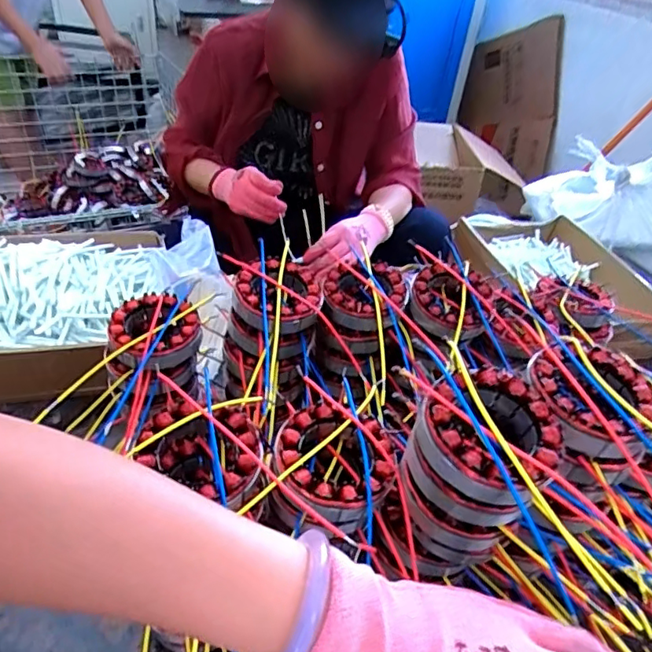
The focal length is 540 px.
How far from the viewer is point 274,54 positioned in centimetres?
93.8

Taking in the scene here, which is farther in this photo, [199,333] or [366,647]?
[199,333]

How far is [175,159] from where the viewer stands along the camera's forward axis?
3.380ft

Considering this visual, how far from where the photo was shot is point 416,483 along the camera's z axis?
36.4 centimetres

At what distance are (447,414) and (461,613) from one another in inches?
4.40

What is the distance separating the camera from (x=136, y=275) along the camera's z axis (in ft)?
2.432

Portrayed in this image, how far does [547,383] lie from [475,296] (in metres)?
0.197

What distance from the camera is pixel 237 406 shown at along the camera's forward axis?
40.3cm

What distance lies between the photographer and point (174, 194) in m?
1.068

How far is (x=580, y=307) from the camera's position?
0.609 metres

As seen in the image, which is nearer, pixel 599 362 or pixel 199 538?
pixel 199 538

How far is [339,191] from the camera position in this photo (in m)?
1.081

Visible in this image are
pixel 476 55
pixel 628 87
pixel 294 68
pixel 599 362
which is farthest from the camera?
pixel 476 55

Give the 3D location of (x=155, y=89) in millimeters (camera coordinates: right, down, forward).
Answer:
(-643, -891, 2038)

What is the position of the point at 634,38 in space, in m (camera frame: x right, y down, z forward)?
(0.887, -0.829, 1.585)

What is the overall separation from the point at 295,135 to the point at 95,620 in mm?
836

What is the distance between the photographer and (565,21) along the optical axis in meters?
1.767

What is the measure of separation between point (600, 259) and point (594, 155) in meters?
0.382

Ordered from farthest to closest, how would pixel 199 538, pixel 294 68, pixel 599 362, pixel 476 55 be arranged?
pixel 476 55
pixel 294 68
pixel 599 362
pixel 199 538

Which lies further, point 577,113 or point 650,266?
point 577,113

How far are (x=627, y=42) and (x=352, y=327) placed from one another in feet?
5.249

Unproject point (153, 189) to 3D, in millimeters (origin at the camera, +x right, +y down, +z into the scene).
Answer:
(-499, -394, 1568)

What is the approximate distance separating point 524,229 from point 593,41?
1.114m
